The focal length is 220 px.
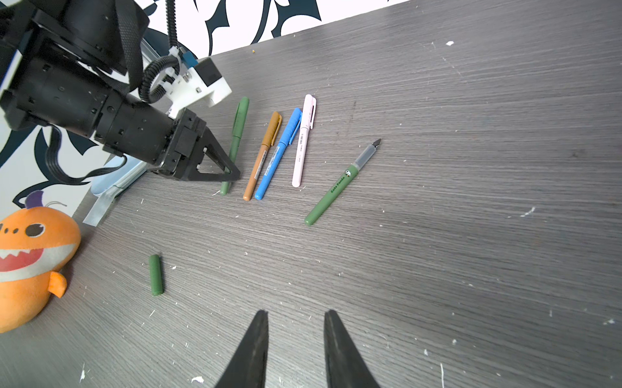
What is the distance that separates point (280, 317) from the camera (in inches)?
8.67

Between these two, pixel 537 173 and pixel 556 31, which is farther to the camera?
pixel 556 31

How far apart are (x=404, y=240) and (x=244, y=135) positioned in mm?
288

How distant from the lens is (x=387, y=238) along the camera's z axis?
208mm

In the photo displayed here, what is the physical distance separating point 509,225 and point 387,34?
29.6 cm

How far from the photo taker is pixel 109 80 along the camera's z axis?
20.6 centimetres

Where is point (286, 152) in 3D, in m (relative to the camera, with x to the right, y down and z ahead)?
(-0.019, -0.057, 0.311)

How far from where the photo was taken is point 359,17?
37.5 centimetres

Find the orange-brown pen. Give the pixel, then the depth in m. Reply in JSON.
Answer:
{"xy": [262, 156], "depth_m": 0.316}

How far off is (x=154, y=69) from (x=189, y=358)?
292mm

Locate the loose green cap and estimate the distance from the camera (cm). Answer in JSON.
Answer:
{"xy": [155, 275], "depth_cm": 30.5}

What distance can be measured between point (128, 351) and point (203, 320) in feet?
0.417

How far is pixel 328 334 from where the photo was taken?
0.080 meters

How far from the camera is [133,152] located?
9.11 inches

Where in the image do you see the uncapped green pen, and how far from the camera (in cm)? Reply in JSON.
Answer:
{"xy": [331, 193], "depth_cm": 24.5}

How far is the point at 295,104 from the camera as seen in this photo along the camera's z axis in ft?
1.144

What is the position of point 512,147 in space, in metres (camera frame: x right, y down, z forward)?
(0.191, -0.040, 0.195)

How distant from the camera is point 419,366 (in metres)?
0.162

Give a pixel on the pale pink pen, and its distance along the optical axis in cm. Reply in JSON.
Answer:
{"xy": [303, 141], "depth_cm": 29.3}

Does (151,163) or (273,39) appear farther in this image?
(273,39)

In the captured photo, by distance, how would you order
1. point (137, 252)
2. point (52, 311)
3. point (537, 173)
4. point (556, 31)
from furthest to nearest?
point (52, 311), point (137, 252), point (556, 31), point (537, 173)

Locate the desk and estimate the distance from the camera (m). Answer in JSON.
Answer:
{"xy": [471, 235], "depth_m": 0.181}
